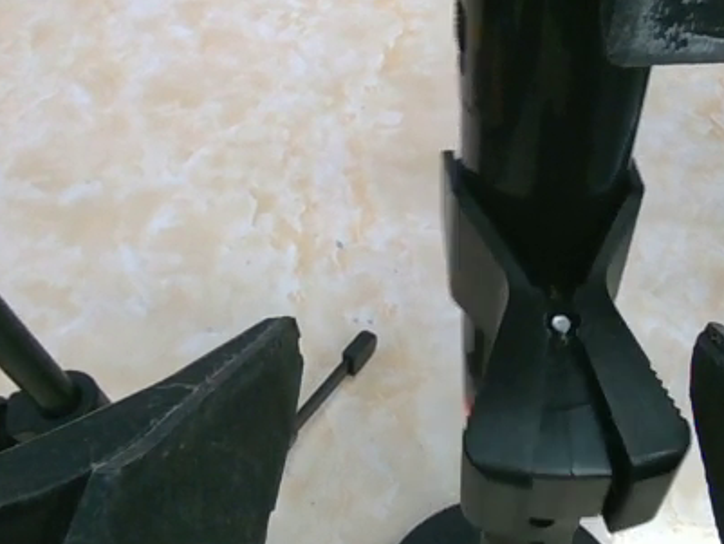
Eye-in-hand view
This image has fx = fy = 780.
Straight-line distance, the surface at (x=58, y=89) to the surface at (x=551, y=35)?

~19.1 inches

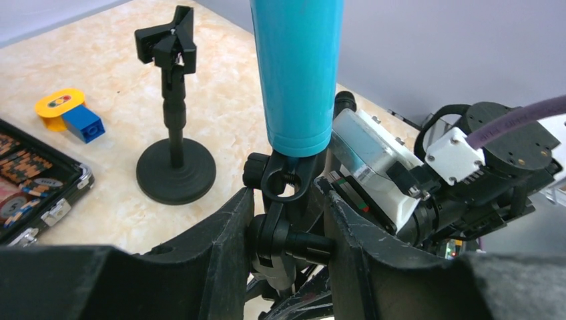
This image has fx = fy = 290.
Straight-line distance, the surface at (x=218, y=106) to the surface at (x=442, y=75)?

~18.5 inches

